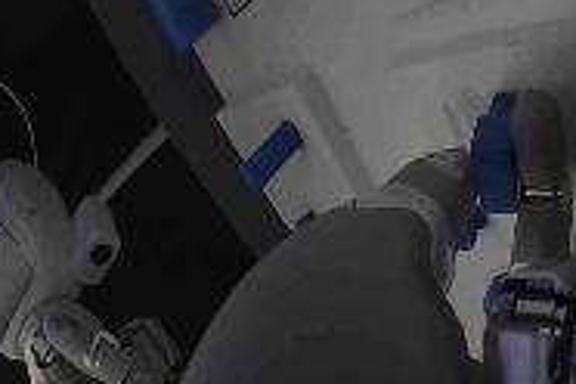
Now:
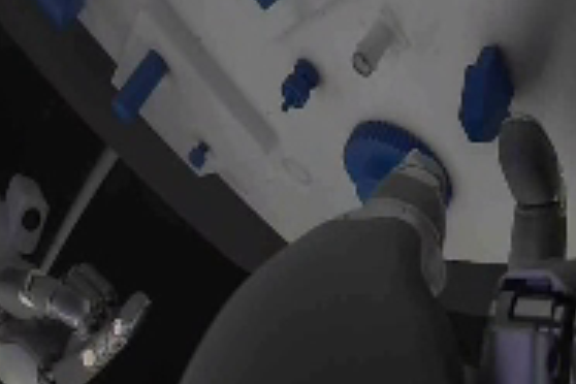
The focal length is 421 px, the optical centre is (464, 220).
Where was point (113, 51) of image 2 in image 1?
[225, 90]
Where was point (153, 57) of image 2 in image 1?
[288, 129]
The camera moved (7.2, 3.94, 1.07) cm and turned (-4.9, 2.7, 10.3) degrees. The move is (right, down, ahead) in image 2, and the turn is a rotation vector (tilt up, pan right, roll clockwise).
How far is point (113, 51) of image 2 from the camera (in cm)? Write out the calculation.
Match in image 1: (225, 90)
Lens distortion: too large to triangulate
Depth by eye ≈ 26.3 cm
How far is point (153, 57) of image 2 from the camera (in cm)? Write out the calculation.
Match in image 1: (288, 129)
Lens distortion: too large to triangulate
Depth by eye ≈ 21.0 cm
